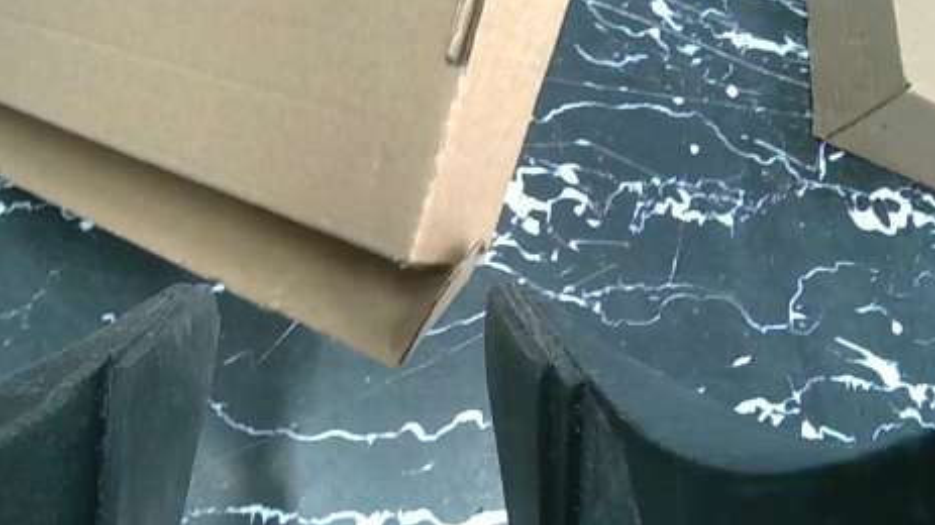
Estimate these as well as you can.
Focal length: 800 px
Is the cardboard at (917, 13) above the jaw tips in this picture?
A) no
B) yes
B
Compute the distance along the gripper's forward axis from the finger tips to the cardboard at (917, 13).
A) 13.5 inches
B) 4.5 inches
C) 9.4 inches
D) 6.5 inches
C
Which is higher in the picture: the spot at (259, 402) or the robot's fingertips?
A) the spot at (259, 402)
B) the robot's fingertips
B
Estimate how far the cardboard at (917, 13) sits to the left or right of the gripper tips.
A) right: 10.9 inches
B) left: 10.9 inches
A
